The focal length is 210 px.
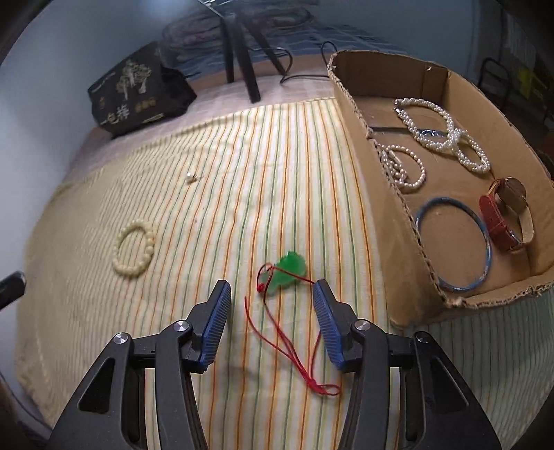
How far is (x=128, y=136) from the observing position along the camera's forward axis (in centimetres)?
31.3

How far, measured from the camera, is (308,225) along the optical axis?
14.2cm

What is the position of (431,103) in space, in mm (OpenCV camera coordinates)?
(195, -156, 172)

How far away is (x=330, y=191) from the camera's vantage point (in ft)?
0.50

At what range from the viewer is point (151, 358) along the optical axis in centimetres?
6.1

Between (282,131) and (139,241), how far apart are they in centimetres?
17.7

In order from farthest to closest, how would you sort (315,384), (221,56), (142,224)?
(221,56), (142,224), (315,384)

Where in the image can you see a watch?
(509, 215)

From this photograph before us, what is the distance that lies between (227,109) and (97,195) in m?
0.23

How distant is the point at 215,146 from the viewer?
21.1 cm

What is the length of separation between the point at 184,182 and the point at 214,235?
78mm

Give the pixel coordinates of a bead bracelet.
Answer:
(133,249)

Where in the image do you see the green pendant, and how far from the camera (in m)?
(289, 268), 0.129 m

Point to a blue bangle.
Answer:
(454, 242)

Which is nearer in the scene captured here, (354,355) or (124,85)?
(354,355)

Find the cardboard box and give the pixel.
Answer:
(398, 222)

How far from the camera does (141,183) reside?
215 millimetres

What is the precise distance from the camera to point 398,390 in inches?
3.17

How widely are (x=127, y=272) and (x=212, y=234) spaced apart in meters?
0.09

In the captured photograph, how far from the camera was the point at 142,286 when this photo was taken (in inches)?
5.74

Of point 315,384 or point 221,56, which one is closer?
point 315,384

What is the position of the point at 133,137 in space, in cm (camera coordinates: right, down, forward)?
(-25.6, -17.1, 30.4)
